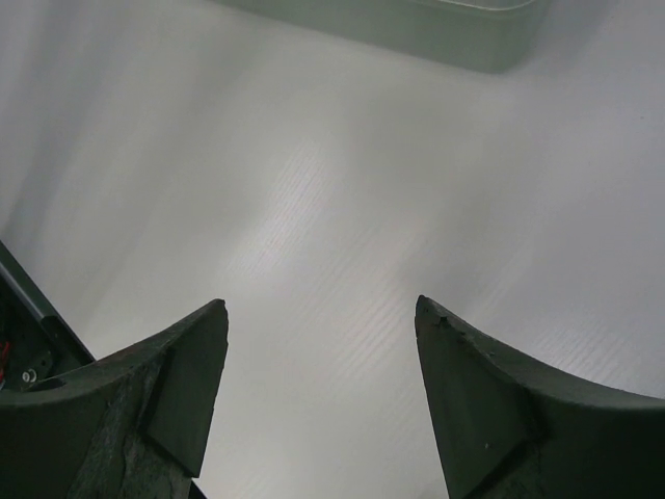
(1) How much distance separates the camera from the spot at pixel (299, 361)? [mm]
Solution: Close to 309 mm.
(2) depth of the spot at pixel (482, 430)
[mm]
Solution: 88 mm or so.
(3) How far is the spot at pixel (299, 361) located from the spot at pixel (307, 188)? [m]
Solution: Roughly 0.131 m in a straight line.
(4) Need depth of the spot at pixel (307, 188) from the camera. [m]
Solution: I'd say 0.307 m.
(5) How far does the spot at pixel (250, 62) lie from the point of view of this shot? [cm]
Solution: Maybe 32.5 cm.
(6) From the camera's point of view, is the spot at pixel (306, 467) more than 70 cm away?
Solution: No
